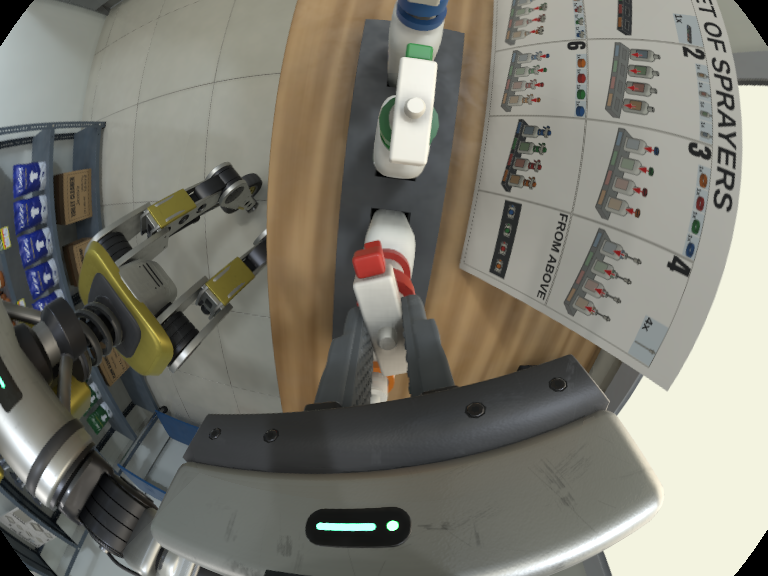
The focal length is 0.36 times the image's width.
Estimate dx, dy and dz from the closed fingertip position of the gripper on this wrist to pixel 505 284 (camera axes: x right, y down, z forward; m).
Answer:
(0.142, -0.020, 0.150)

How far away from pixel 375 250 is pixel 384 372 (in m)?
0.066

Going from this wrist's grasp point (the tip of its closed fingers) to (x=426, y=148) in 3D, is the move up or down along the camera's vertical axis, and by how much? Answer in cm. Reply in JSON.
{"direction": "up", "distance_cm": 8.4}

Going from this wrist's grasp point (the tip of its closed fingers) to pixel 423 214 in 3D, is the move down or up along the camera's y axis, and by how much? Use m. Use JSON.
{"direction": "up", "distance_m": 0.102}

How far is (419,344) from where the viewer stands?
0.103m

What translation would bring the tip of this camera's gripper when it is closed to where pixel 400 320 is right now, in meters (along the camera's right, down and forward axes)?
(0.006, 0.000, -0.021)

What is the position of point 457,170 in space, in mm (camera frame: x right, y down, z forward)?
(95, -151, 321)

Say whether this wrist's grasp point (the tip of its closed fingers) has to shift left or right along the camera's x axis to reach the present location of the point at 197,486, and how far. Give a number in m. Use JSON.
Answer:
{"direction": "left", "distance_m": 0.047}

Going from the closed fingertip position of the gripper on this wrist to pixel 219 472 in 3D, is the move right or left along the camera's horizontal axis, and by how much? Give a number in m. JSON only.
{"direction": "left", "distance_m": 0.042}

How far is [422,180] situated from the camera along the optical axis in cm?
29.5

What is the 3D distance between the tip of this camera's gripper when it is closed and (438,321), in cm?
27.0

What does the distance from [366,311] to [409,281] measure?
4.9cm

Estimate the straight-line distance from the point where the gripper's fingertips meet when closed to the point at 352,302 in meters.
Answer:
0.208

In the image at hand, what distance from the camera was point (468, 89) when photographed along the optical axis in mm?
276

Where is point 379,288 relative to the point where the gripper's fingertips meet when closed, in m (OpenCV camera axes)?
(-0.004, -0.015, -0.028)

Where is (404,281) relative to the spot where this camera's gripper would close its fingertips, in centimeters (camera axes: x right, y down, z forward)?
(1.0, -2.0, 0.8)

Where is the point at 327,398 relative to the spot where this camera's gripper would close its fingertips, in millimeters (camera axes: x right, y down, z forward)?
(-21, 22, -66)

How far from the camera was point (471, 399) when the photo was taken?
57 millimetres

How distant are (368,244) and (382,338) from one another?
2.32 inches

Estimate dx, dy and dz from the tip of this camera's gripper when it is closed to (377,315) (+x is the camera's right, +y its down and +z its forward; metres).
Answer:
(-0.005, -0.003, -0.022)
